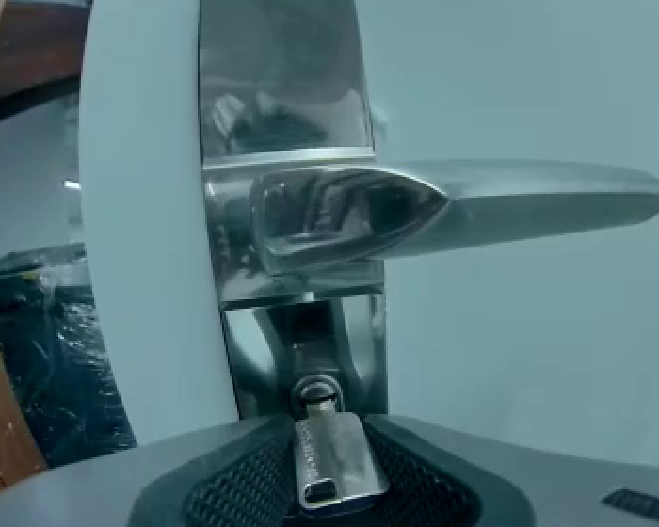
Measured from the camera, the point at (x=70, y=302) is 93 millimetres away.
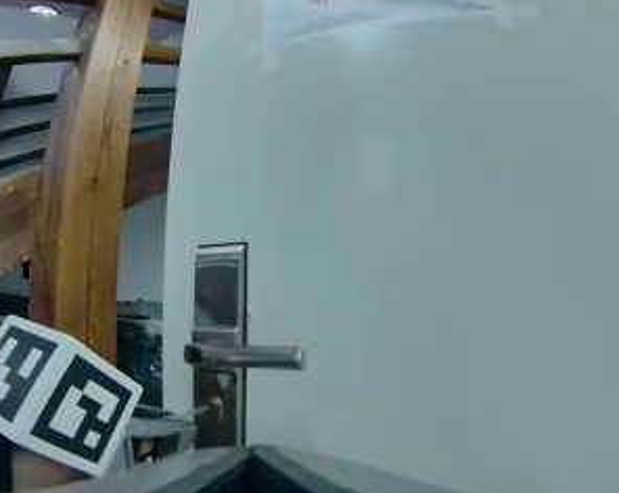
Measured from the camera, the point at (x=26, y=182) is 541 millimetres away.
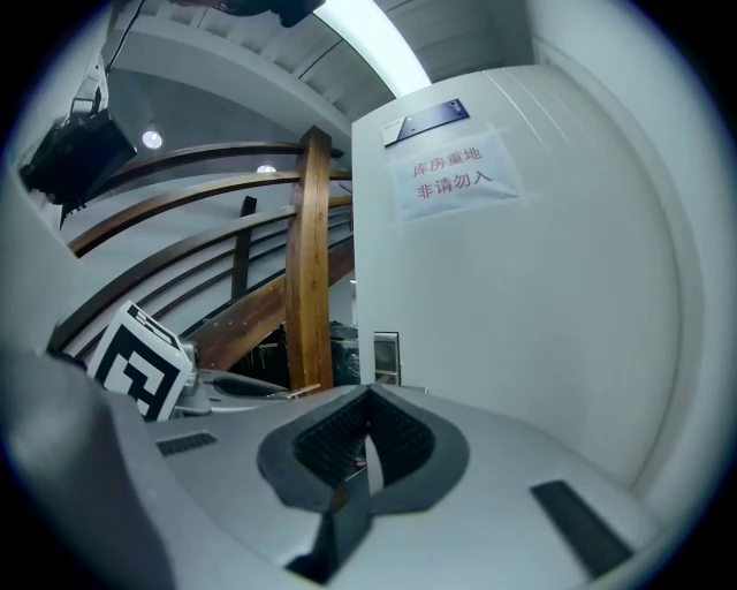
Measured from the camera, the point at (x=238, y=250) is 1588 millimetres away.
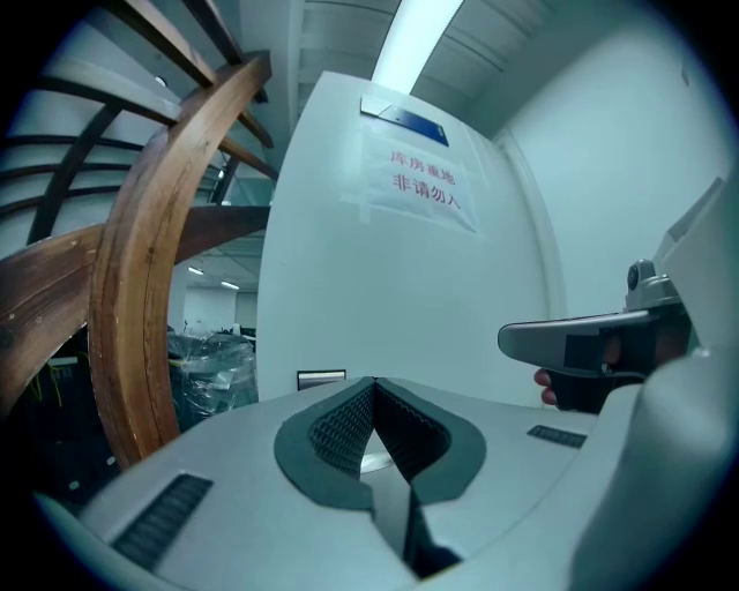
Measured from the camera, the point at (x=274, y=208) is 234 millimetres away.
